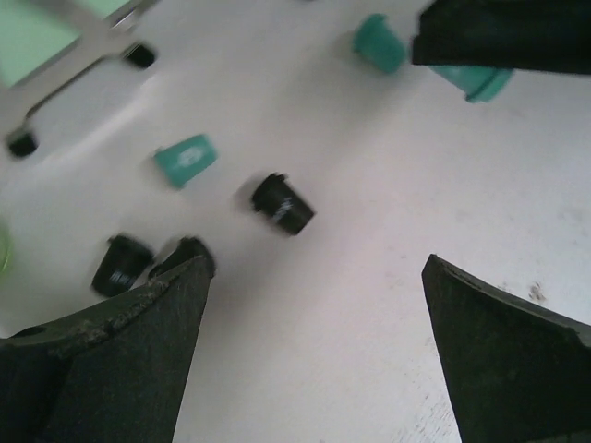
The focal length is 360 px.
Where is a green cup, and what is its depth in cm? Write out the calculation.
Location: (376, 41)
Endpoints: (360, 26), (405, 60)
Size in pixels = √((405 - 360)² + (60 - 26)²) = 56 px
True size ≈ 4.7 cm
Depth = focal length × true size / size in pixels = 360 × 4.7 / 56 = 30.2 cm
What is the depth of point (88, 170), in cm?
30.9
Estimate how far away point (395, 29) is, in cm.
32.9
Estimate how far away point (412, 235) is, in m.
0.276
